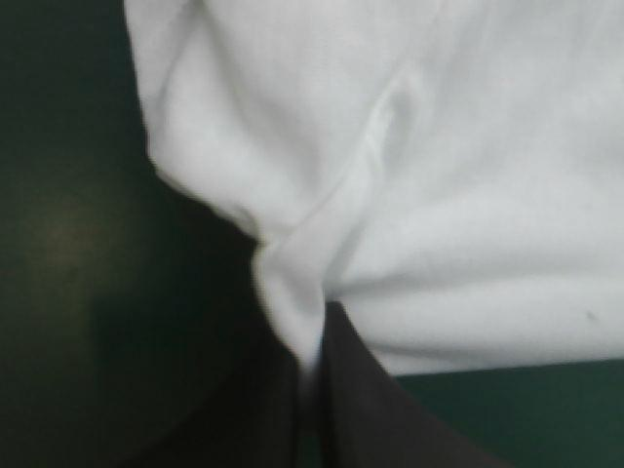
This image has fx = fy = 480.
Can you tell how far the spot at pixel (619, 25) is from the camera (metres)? Around 0.12 metres
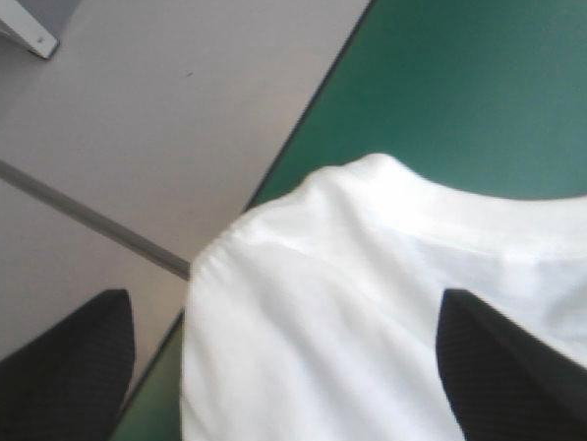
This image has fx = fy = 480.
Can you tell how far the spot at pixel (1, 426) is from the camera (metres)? Around 0.07 metres
